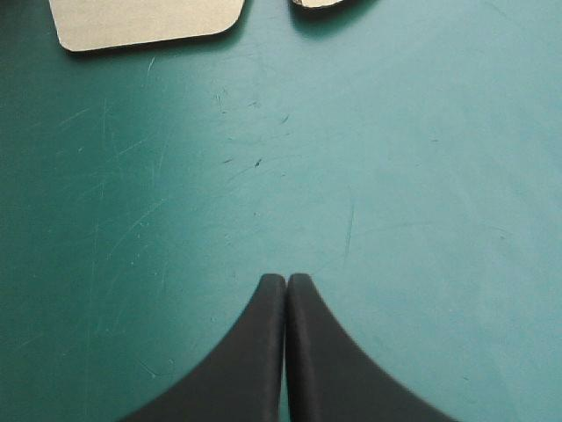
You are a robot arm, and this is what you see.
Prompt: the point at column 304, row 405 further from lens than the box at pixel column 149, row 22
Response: Nope

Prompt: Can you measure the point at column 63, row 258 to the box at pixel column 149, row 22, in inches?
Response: 6.4 inches

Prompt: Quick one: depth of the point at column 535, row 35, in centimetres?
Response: 27.1 centimetres

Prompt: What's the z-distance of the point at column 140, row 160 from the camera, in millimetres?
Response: 257 millimetres

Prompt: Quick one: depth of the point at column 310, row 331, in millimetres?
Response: 87 millimetres

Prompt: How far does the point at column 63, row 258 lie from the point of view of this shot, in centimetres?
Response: 23.7 centimetres

